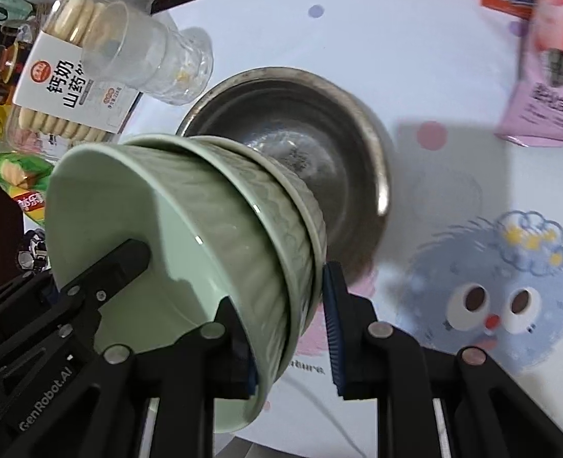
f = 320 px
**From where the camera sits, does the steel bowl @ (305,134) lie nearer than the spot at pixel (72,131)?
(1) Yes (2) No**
1

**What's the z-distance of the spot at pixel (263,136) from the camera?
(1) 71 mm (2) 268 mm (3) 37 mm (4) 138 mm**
2

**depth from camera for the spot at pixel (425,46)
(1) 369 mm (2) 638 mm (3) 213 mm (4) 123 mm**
3

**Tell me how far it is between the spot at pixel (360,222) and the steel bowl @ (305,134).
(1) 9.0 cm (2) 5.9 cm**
1

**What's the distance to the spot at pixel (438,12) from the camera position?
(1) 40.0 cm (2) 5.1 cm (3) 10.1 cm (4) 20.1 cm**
4

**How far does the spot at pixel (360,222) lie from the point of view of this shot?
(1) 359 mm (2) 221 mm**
2

